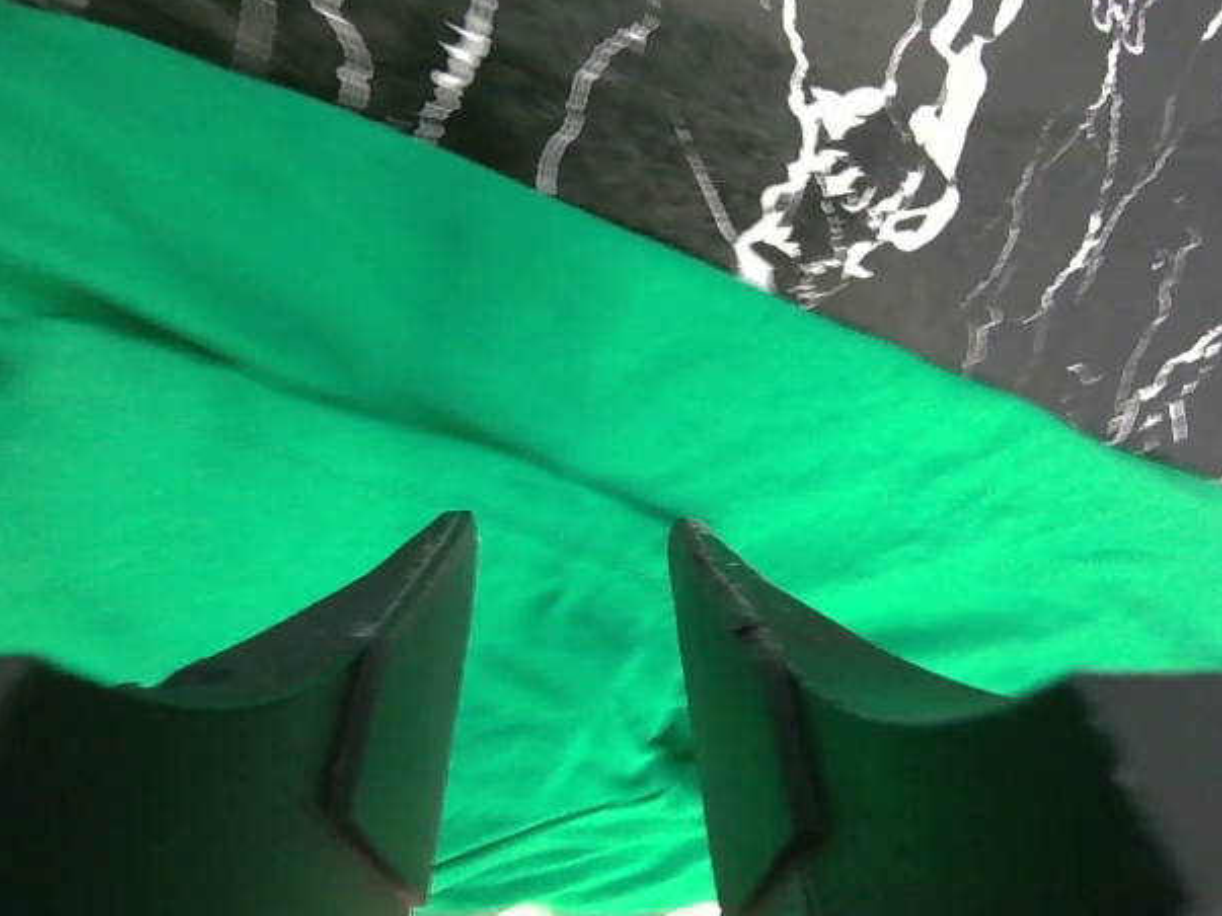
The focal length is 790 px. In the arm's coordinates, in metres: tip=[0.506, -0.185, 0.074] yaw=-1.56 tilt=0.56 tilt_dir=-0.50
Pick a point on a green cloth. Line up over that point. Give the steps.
Green cloth: pixel (248, 333)
Going straight down, the gripper lands at: (514, 443)
Gap right in the image ≈ -0.058 m
Gap up in the image ≈ 0.031 m
Image right, in the arm's axes = (cos(yaw), sin(yaw)) = (cos(-1.56), sin(-1.56)) = (0.011, -1.000)
Image up, in the arm's axes = (-sin(yaw), cos(yaw)) = (1.000, 0.011)
Move = gap right · image right + gap up · image up = -0.058 · (0.011, -1.000) + 0.031 · (1.000, 0.011) = (0.030, 0.058) m
Target = tip + move = (0.506, -0.185) + (0.030, 0.058) = (0.536, -0.127) m
Distance to move = √(0.030² + 0.058²) = 0.065 m
Lined up before moving (within 0.02 m)? 0.065 ≥ 0.02, so no
